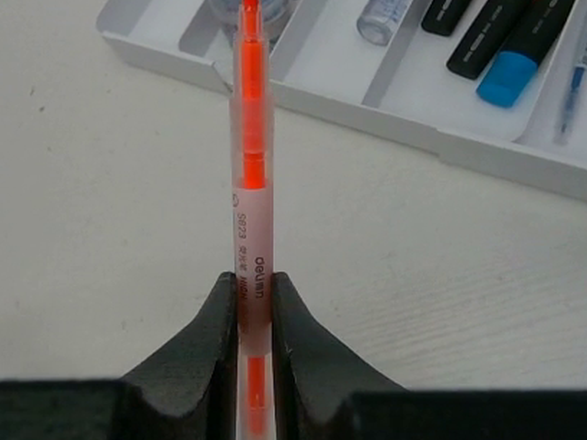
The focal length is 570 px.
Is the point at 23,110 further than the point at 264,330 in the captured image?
Yes

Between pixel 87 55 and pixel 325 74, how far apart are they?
0.779 ft

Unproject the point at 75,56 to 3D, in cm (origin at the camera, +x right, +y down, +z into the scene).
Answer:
(-20.5, -15.4, 51.8)

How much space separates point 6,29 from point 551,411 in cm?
64.6

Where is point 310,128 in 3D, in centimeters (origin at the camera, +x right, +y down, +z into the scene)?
(1.2, -6.8, 42.0)

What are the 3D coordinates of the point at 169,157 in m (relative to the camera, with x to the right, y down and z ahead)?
(-0.099, -0.050, 0.446)

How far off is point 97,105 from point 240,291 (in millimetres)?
402

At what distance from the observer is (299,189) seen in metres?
0.405

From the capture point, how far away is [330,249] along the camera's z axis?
0.383m

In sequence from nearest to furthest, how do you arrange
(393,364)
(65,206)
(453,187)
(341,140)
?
(393,364) → (453,187) → (341,140) → (65,206)

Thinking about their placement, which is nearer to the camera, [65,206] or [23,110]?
[65,206]

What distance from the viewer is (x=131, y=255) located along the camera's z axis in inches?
16.67

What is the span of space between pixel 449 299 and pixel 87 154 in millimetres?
314

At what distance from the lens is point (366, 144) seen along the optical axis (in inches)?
15.87

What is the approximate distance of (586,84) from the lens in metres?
0.372

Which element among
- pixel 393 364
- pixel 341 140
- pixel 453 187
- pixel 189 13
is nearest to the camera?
pixel 393 364

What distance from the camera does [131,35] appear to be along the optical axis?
1.646ft

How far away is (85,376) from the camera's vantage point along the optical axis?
39.8 cm

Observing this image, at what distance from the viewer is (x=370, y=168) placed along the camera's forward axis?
39.6cm

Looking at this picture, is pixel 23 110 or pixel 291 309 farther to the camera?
pixel 23 110

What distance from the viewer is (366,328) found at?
1.175 feet

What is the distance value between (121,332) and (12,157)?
211 mm

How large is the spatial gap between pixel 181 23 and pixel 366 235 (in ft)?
0.852
